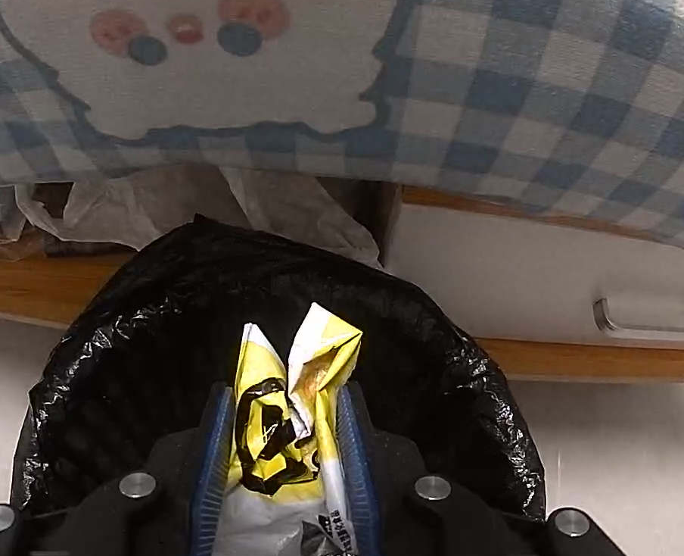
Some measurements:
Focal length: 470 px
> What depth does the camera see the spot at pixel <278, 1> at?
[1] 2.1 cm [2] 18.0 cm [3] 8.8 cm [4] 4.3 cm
[3] 8.8 cm
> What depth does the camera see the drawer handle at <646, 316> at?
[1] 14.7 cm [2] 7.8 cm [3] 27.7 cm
[3] 27.7 cm
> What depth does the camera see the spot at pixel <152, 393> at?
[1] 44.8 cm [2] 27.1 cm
[2] 27.1 cm
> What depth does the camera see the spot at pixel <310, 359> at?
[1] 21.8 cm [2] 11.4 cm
[2] 11.4 cm
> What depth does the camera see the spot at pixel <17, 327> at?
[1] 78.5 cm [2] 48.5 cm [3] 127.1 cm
[2] 48.5 cm
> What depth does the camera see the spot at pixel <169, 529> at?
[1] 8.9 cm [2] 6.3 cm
[2] 6.3 cm
